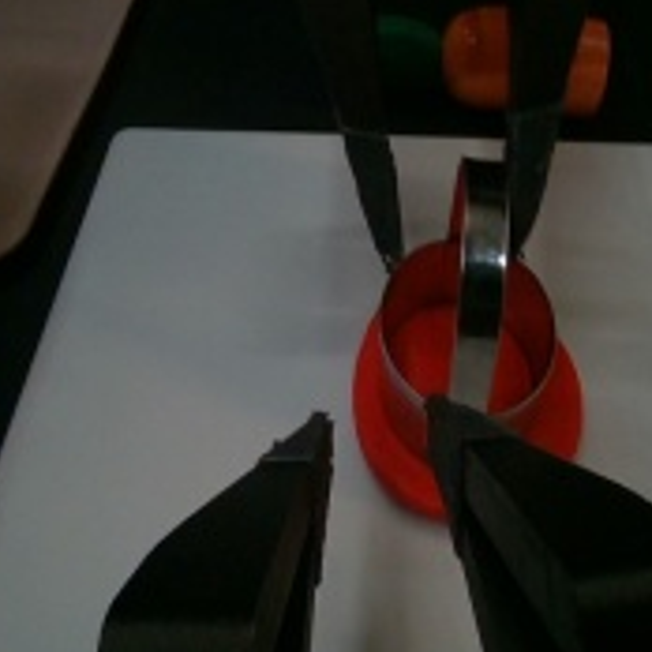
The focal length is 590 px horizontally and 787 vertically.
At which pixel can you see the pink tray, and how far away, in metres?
(1, 80), 0.325 metres

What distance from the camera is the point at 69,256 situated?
25.8 cm

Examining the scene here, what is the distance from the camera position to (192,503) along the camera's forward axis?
0.194 metres

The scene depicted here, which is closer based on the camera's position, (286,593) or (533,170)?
(286,593)

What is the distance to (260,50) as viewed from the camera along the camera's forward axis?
329mm

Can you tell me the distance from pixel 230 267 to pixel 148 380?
0.162 ft

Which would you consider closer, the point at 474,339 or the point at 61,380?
the point at 474,339

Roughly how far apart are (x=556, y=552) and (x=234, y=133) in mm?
247

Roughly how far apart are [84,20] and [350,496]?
0.916 ft

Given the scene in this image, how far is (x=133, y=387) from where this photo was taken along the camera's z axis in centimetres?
21.9

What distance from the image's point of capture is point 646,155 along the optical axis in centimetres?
26.4

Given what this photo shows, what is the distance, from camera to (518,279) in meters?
0.187

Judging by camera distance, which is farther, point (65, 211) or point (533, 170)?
point (65, 211)

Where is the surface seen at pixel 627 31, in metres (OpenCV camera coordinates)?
(0.172, -0.126, 0.320)

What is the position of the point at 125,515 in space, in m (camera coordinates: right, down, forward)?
(-0.065, 0.046, 0.194)

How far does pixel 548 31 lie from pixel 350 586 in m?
0.134

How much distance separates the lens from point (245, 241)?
0.254 meters

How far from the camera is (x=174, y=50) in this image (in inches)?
13.16
